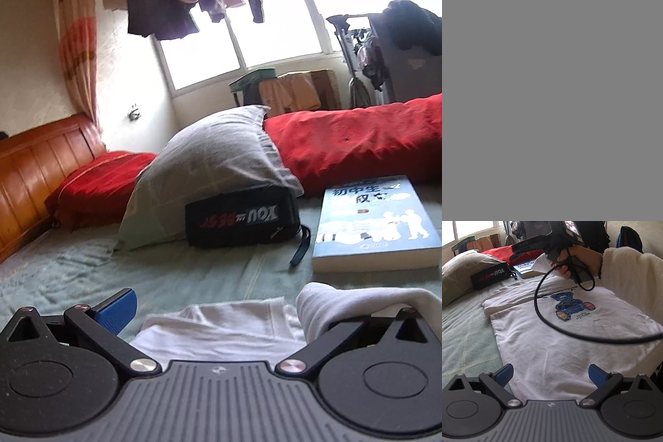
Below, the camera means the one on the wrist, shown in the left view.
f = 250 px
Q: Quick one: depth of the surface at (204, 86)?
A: 222 centimetres.
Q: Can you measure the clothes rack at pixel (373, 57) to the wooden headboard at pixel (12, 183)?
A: 201 centimetres.
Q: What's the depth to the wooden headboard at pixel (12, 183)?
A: 93 centimetres.
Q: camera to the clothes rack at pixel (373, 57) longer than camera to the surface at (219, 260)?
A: Yes.
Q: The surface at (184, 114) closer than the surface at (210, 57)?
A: No.
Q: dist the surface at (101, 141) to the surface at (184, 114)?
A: 118 centimetres.
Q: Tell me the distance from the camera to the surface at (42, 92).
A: 112 centimetres.
